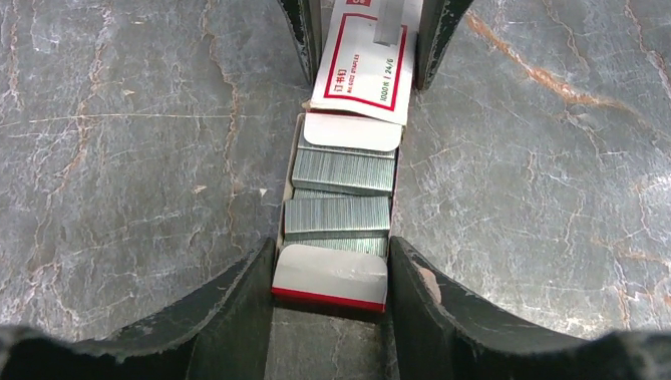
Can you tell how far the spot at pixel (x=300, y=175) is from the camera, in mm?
about 150mm
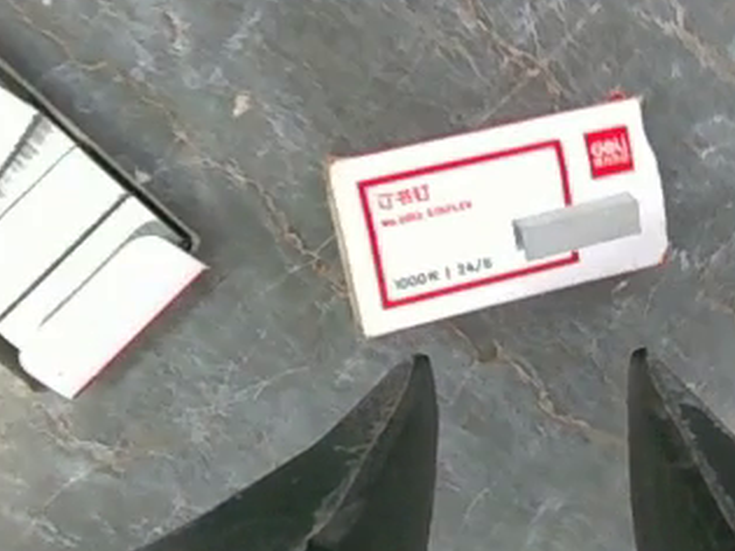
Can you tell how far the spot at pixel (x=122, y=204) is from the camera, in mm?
about 198mm
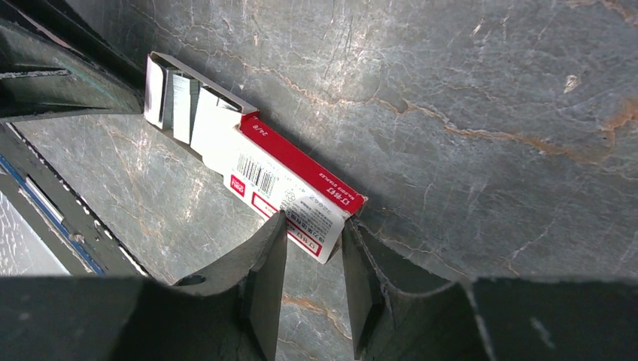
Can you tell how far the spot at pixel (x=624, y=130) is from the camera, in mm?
about 96mm
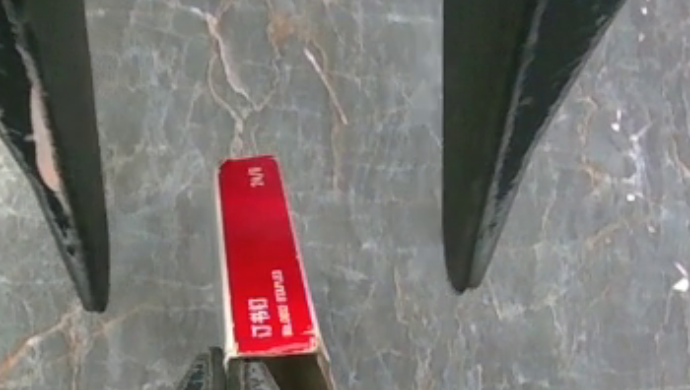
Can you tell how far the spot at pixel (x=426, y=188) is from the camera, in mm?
about 342mm
